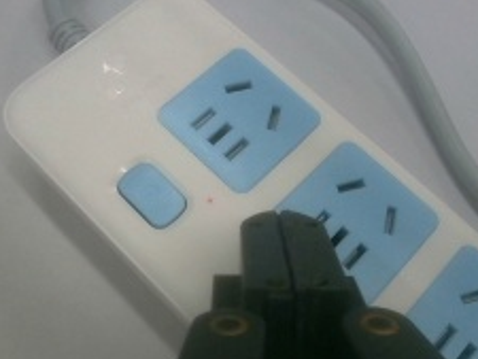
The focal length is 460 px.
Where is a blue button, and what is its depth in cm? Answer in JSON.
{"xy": [149, 192], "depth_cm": 11.9}
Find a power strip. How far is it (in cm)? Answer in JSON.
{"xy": [183, 139], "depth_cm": 12.4}
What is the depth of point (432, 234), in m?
0.121
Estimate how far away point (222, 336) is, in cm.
6.9
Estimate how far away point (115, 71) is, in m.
0.130
